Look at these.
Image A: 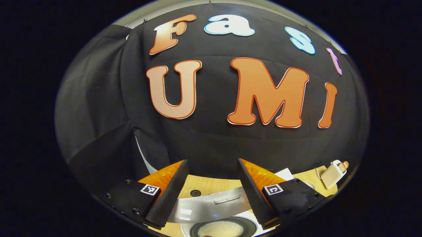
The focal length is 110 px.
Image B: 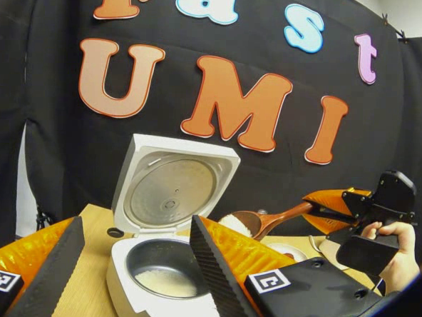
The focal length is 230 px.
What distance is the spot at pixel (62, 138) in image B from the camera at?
822 mm
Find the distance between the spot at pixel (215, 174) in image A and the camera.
600 mm
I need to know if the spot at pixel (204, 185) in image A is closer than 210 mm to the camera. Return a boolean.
false
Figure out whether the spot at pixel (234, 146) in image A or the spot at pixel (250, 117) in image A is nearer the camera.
the spot at pixel (250, 117) in image A
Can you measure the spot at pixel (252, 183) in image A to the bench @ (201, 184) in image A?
574 mm
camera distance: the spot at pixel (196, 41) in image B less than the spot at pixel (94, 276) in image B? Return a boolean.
false
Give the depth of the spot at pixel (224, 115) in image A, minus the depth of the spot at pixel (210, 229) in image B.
302 mm
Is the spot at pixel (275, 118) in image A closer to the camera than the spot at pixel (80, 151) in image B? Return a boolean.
true
